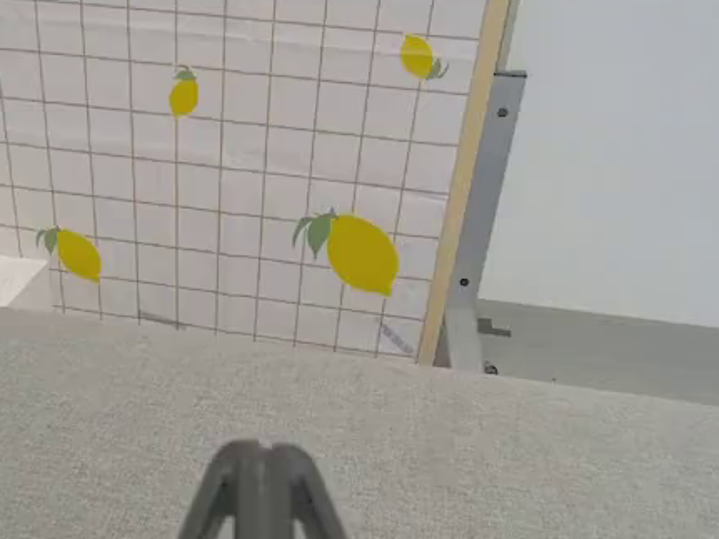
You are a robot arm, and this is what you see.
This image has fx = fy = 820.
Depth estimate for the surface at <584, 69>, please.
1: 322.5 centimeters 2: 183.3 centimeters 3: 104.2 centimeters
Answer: 3
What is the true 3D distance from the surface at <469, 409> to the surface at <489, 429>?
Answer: 2.0 centimeters
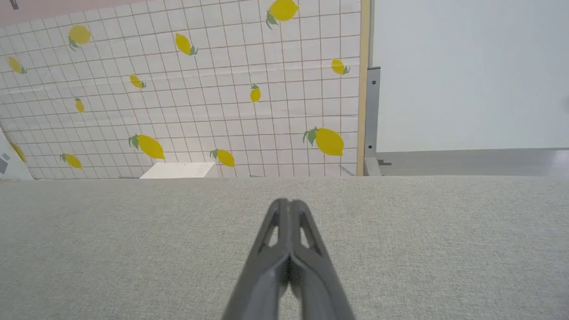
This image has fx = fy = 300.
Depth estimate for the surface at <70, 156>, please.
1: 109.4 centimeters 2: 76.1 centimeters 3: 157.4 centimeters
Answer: 1
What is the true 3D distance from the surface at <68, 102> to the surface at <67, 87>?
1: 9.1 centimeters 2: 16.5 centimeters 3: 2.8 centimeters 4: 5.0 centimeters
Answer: 4
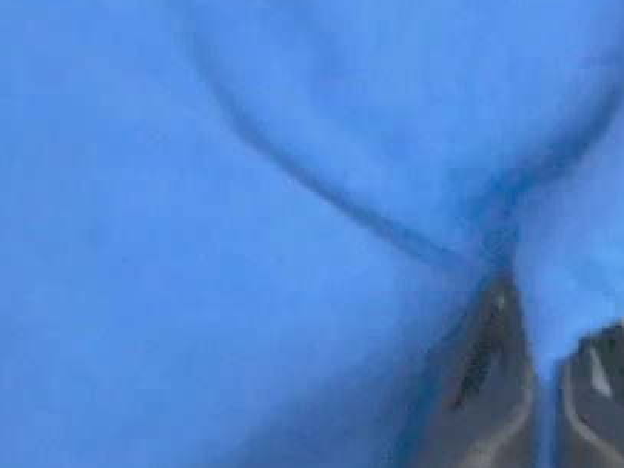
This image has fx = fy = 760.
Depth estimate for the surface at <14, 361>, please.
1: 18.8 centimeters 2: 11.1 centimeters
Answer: 2
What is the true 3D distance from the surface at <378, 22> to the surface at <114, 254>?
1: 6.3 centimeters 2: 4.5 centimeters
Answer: 2
